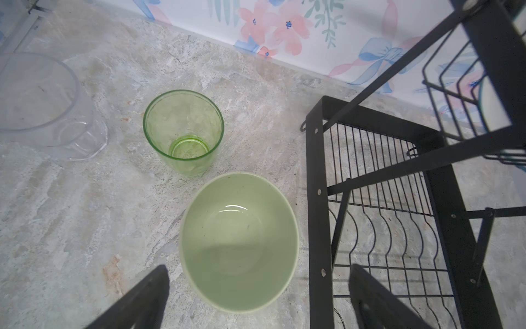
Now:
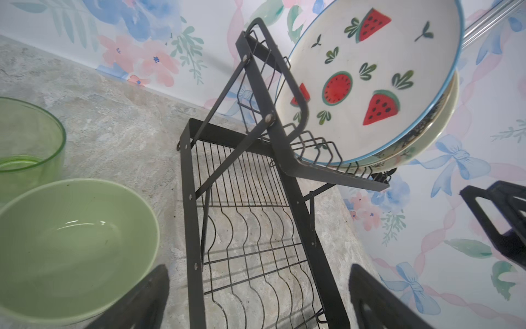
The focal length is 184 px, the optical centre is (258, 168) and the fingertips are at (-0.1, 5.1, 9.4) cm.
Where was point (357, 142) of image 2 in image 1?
out of view
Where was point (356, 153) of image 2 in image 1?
out of view
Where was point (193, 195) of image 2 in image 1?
[323, 190]
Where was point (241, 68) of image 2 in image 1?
[458, 21]
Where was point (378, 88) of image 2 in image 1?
out of view
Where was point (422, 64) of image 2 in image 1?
out of view
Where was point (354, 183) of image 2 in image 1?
out of view
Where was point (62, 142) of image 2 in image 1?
[221, 130]
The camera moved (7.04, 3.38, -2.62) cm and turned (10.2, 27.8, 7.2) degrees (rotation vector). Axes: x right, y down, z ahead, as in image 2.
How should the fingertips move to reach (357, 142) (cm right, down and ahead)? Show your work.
Match in image 1: out of view, so can't triangulate
Depth ≈ 20.2 cm
Right of the camera ≈ 10.8 cm
Down from the camera ≈ -2.7 cm
Offset = (right, down, depth) - fingertips = (10.8, -2.7, 20.2) - (-0.1, 5.1, 9.4) = (10.9, -7.8, 10.8) cm
If I closed now, would that point be between the fingertips? no
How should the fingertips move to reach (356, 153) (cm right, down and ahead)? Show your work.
Match in image 1: out of view, so can't triangulate
Depth ≈ 19.7 cm
Right of the camera = (x - centre x) × depth / focal length = (356 - 258) × 19.7 / 184 = 10.5 cm
Down from the camera = (y - centre y) × depth / focal length = (153 - 168) × 19.7 / 184 = -1.6 cm
Offset = (right, down, depth) - fingertips = (10.5, -1.6, 19.7) - (-0.1, 5.1, 9.4) = (10.6, -6.7, 10.3) cm
If I closed now, would that point be between the fingertips? no
